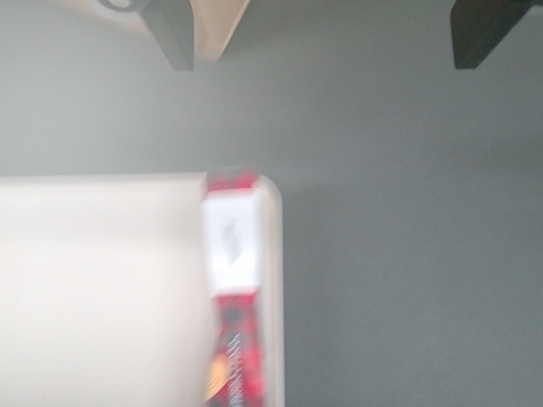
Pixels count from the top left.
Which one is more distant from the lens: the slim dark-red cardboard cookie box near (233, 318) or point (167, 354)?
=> point (167, 354)
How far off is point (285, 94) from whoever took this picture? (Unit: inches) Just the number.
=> 18.6
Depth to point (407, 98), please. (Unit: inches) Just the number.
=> 18.2
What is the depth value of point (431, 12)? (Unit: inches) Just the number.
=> 19.2
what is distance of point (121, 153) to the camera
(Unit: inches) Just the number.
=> 18.3
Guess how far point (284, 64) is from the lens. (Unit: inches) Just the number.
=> 19.0
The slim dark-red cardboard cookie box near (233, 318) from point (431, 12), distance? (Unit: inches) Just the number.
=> 15.7
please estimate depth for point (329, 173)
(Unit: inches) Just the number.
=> 17.6
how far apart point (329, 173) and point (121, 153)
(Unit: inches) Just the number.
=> 8.5
